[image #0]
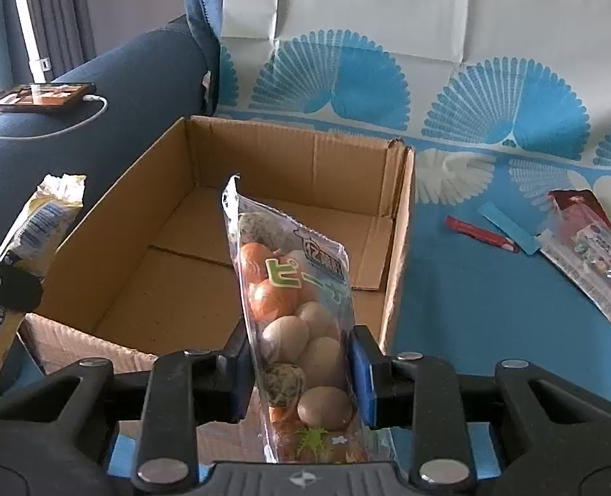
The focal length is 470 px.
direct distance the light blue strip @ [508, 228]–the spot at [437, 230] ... 10.1 centimeters
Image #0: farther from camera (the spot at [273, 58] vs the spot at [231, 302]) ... the spot at [273, 58]
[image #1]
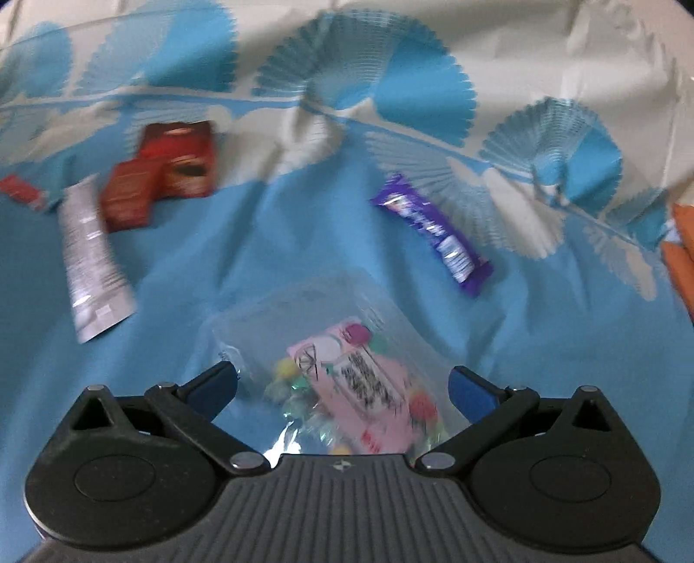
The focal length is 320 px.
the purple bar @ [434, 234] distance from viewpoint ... 24.0 centimeters
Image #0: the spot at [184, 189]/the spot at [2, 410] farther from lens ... the spot at [184, 189]
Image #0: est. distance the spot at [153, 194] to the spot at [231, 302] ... 16.0 centimeters
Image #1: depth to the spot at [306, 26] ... 27.5 centimeters
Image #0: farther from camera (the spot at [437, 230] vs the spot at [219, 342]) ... the spot at [437, 230]
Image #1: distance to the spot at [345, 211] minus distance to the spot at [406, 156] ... -7.7 centimeters
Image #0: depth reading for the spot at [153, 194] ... 52.3 centimeters
